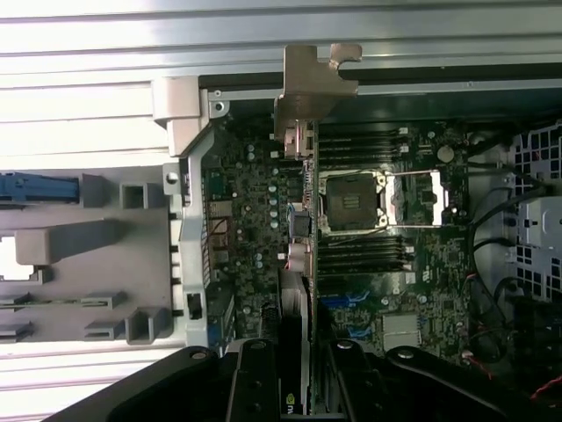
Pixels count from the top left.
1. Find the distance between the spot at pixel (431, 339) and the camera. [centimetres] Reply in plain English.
The distance from the camera to the spot at pixel (431, 339) is 41.7 centimetres.
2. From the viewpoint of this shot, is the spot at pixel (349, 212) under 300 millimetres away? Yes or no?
No.
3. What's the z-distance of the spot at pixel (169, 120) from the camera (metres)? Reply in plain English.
The spot at pixel (169, 120) lies at roughly 0.251 metres from the camera.
